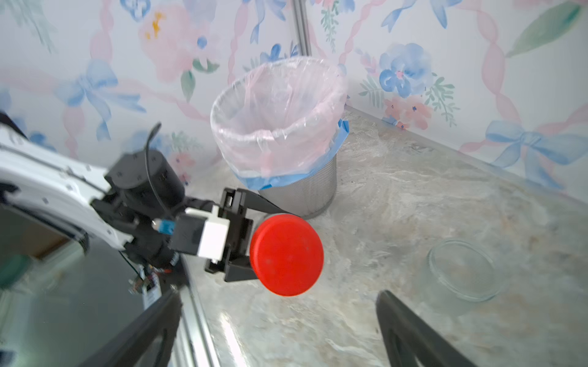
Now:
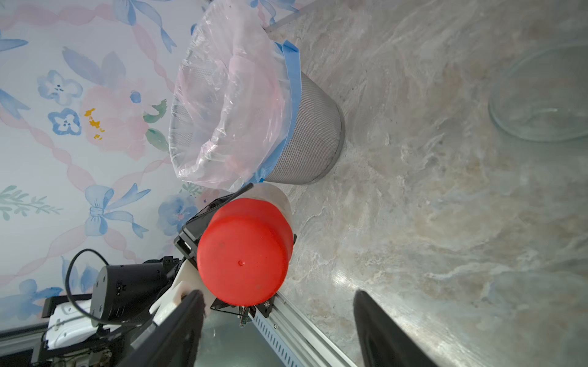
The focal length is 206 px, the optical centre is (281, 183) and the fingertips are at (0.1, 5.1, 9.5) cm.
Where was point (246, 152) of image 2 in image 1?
[279, 160]
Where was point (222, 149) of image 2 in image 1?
[272, 144]
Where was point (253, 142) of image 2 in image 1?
[289, 158]
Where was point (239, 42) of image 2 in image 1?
[333, 99]
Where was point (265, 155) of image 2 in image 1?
[286, 173]
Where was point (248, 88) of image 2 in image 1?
[319, 127]
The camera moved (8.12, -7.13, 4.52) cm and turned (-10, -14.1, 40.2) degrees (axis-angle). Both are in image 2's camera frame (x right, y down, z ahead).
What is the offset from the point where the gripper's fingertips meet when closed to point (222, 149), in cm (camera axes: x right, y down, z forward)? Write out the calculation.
Match in image 1: (272, 144)
Lens distortion: small
Corrected for the turn = (272, 144) rotated by (10, 14.1, -40.2) degrees = (283, 106)
Shift in x = 283 − 222 = 61 px
Pixels from centre = 283 − 281 = 2 px
Depth = (focal length × move right − pixels from centre × move ahead) / shift = (206 × 8.12 − 2 × 4.52) / 61 = (1672.72 − 9.04) / 61 = 1663.68 / 61 = 27.3 cm
Right of the camera ≈ -7.7 cm
Down from the camera ≈ -4.2 cm
Offset = (right, down, depth) − fingertips = (-7.7, -4.2, 27.3) − (0.1, 5.1, 9.5) = (-7.8, -9.3, 17.8) cm
Would the fingertips close on that exact spot? no
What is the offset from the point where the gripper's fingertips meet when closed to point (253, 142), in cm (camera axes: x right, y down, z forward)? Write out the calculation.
Match in image 1: (289, 158)
Lens distortion: small
Corrected for the turn = (289, 158) rotated by (10, 14.1, -40.2) degrees = (306, 105)
Shift in x = 306 − 253 = 53 px
Pixels from centre = 306 − 281 = 25 px
Depth = (focal length × move right − pixels from centre × move ahead) / shift = (206 × 8.12 − 25 × 4.52) / 53 = (1672.72 − 113) / 53 = 1559.72 / 53 = 29.4 cm
Right of the camera ≈ -4.0 cm
Down from the camera ≈ -5.5 cm
Offset = (right, down, depth) − fingertips = (-4.0, -5.5, 29.4) − (0.1, 5.1, 9.5) = (-4.1, -10.6, 19.9) cm
Would the fingertips close on that exact spot? no
